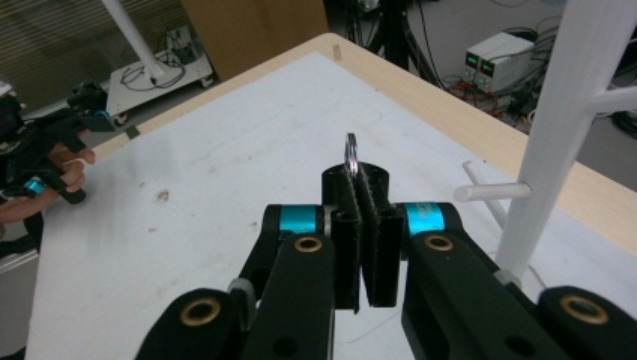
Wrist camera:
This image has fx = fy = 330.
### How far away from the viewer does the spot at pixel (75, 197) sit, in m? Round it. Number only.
0.45

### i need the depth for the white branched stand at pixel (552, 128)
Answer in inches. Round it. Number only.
5

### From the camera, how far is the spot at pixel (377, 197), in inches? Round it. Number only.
4

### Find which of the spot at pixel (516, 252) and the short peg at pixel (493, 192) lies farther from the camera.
spot at pixel (516, 252)

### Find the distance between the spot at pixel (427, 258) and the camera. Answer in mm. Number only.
65

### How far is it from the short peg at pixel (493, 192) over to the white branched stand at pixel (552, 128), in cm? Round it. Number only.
3

